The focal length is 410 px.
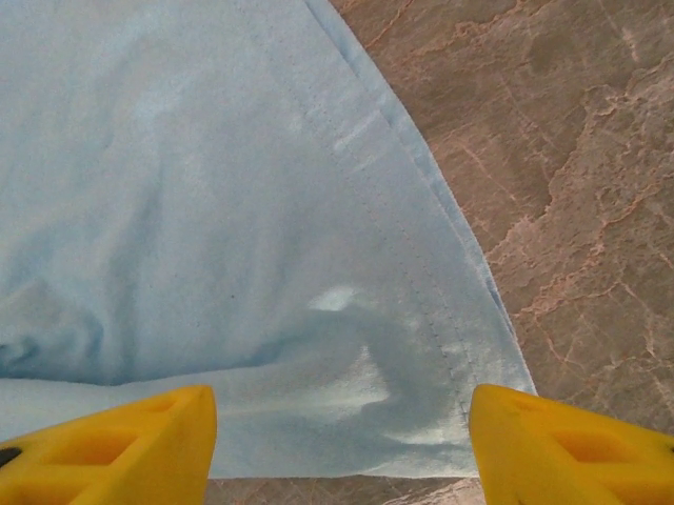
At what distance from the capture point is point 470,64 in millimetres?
142

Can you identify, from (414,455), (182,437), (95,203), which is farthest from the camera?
(95,203)

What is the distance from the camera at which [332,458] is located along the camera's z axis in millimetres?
139

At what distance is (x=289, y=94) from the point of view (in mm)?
151

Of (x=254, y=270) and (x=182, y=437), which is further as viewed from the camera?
(x=254, y=270)

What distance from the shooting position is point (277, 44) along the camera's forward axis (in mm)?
153

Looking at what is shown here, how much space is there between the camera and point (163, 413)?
0.247 ft

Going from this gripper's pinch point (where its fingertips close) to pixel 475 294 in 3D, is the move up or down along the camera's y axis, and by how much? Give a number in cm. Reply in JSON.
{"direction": "up", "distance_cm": 2.0}

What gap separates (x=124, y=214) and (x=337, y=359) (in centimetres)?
9.9

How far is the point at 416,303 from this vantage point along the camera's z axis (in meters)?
0.140

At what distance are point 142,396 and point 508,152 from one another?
0.499 feet

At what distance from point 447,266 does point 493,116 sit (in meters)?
0.054

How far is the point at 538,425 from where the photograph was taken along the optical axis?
0.070 metres

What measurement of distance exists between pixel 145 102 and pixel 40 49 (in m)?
0.054

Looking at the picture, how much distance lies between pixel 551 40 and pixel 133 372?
0.191m

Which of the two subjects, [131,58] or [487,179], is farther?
[131,58]

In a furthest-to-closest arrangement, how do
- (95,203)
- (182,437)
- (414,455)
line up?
(95,203) → (414,455) → (182,437)

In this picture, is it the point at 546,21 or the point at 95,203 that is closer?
the point at 546,21

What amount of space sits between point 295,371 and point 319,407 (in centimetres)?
1.4

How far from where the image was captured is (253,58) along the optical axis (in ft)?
0.504

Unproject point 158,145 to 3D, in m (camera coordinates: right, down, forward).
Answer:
(-0.070, -0.040, 0.158)

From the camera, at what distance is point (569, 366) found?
0.437 ft

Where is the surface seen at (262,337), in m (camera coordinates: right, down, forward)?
(-0.028, 0.032, 0.147)

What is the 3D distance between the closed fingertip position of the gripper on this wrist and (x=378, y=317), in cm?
5.1

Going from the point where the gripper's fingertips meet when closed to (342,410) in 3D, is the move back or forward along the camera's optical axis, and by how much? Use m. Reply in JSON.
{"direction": "forward", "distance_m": 0.045}

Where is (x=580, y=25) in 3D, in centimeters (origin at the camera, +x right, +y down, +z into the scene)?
(8.1, -7.5, 13.7)

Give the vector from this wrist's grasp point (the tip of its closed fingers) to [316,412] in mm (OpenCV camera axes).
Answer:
(-9, 21, 46)
